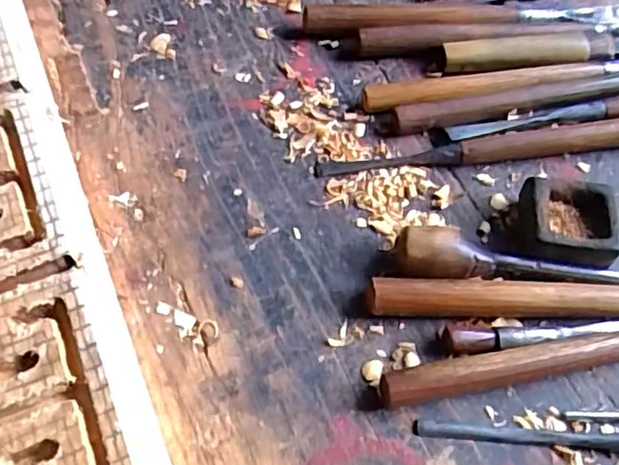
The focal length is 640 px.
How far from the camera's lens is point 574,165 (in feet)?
1.267

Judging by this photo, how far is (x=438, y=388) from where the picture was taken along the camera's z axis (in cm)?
29.9

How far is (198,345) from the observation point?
32.4cm

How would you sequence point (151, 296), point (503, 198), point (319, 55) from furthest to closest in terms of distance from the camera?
point (319, 55)
point (503, 198)
point (151, 296)

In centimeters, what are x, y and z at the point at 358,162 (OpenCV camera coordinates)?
(2.9, -4.2, 38.0)

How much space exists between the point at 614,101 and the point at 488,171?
100 mm

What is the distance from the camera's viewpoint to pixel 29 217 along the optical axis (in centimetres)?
32.5

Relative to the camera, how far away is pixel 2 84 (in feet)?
1.202

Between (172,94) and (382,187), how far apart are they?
14.7 centimetres

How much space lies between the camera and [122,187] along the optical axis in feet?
1.214

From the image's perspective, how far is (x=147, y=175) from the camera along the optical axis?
1.226 ft

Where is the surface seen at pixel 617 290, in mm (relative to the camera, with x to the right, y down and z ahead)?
(162, 30, 326)

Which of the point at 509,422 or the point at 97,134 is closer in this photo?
the point at 509,422

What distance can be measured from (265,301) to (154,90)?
0.162m

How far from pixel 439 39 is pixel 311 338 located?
0.727ft

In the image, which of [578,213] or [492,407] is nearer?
[492,407]

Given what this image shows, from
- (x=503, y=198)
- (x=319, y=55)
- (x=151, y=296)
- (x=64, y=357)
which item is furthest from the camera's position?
(x=319, y=55)

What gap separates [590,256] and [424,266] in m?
0.091

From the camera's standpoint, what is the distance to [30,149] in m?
0.344

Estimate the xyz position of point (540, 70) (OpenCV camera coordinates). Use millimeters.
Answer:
(150, -105, 402)

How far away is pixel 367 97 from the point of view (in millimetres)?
397

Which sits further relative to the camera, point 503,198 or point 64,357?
point 503,198

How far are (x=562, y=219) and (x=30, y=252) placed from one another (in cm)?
27.9
